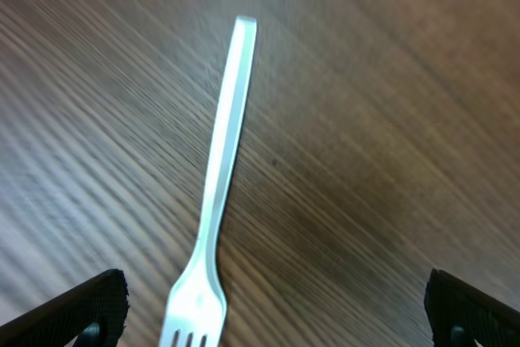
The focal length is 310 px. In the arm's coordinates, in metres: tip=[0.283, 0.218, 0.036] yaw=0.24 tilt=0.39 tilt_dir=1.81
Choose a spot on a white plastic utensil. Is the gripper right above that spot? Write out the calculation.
White plastic utensil: at (195, 317)
Spot straight below the gripper: (276, 241)
Error right in the image ≈ -0.036 m
Error up in the image ≈ -0.035 m
Image right, in the arm's axes = (cos(yaw), sin(yaw)) = (cos(0.24), sin(0.24)) = (0.971, 0.238)
Image up, in the arm's axes = (-sin(yaw), cos(yaw)) = (-0.238, 0.971)
Move = error right × image right + error up × image up = -0.036 × (0.971, 0.238) + (-0.035) × (-0.238, 0.971) = (-0.027, -0.043) m
Target = tip + move = (0.283, 0.218) + (-0.027, -0.043) = (0.256, 0.175) m
Distance to move = √((-0.027)² + (-0.043)²) = 0.051 m
Lined up (within 0.02 m)? 0.051 ≥ 0.02, so no
